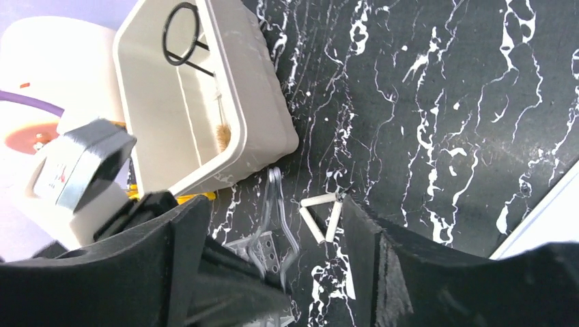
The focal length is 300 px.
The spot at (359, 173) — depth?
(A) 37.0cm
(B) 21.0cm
(A) 37.0cm
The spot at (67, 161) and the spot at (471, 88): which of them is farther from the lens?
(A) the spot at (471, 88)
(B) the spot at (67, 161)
(A) the spot at (471, 88)
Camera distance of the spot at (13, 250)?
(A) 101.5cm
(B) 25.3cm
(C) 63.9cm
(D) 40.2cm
(C) 63.9cm
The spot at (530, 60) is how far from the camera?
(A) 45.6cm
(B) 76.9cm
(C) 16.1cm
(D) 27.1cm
(D) 27.1cm
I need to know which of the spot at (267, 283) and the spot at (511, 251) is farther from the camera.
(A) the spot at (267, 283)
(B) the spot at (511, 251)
(B) the spot at (511, 251)
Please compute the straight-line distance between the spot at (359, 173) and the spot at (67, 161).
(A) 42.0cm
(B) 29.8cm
(B) 29.8cm
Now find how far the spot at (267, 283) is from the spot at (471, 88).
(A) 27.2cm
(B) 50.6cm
(A) 27.2cm
